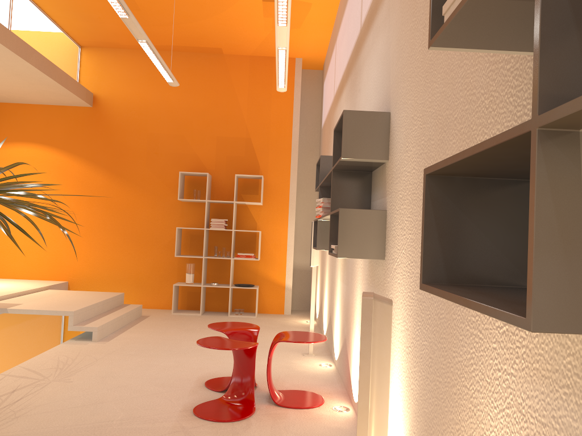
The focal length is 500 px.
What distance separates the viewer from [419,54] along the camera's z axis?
2.16 m

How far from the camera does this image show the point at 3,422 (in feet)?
9.65

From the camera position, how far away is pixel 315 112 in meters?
8.07

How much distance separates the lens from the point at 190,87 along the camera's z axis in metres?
7.54

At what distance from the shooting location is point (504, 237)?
1.09 meters

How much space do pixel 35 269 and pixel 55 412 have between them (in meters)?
4.86

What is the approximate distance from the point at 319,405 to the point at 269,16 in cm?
468

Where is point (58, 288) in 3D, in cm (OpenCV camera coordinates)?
(-327, 99, 707)

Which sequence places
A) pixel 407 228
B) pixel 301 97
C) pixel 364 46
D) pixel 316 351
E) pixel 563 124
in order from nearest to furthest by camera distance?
pixel 563 124 → pixel 407 228 → pixel 364 46 → pixel 316 351 → pixel 301 97

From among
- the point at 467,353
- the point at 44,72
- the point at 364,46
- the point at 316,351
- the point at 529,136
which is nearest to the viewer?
the point at 529,136

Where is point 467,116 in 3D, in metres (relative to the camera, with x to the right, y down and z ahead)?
(0.54, -0.31, 1.55)

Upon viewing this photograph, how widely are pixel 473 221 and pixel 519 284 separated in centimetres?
17

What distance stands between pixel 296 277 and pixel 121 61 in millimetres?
4233

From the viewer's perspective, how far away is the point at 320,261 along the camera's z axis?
670 centimetres

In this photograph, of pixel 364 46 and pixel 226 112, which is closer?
pixel 364 46

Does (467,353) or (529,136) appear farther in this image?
(467,353)

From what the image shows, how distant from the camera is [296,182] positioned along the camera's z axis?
296 inches

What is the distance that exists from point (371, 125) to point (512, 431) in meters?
1.81

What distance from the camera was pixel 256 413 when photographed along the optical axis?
10.7 feet

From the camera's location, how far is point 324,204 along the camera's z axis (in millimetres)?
3818

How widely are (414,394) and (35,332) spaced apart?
236 inches

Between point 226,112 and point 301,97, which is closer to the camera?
point 226,112

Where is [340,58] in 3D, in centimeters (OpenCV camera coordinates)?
(53, -169, 535)
